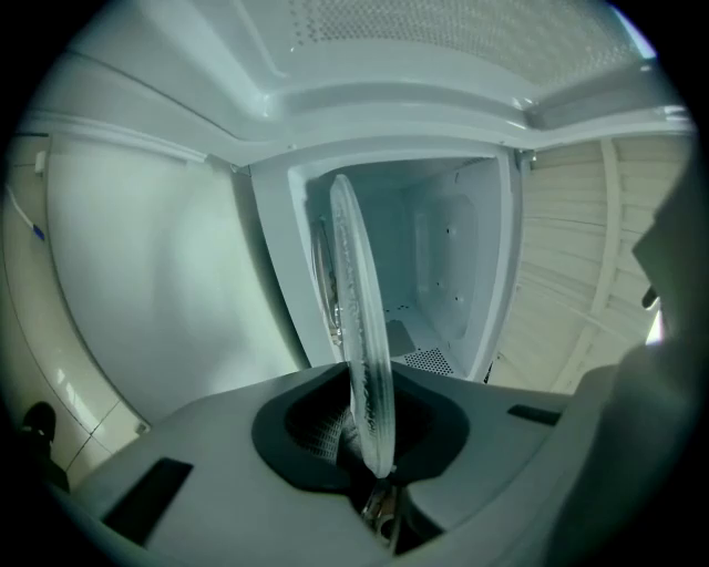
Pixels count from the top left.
**Estimate the distance between the camera and the spot at pixel (474,303). No need to be exact. Answer in a sentence.**
I'd say 8 inches.

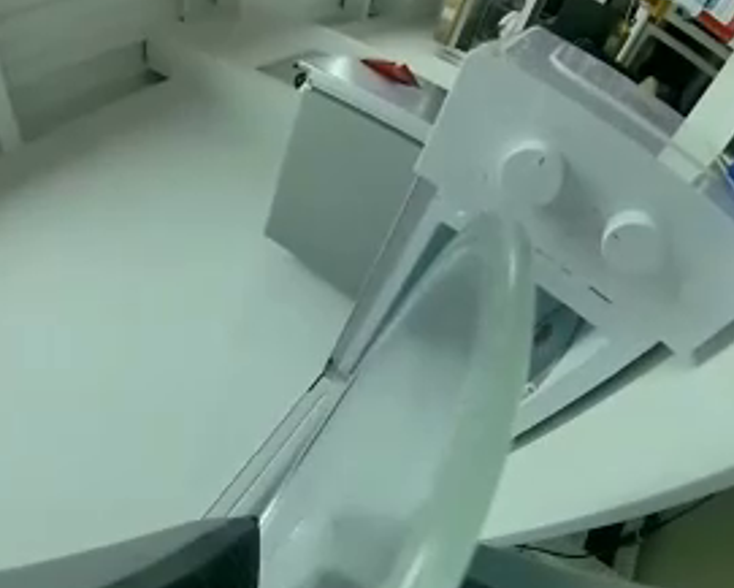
**Estimate the distance between the camera and the spot at pixel (201,6). No need to be exact. Answer in a sentence.**
I'd say 82 inches.

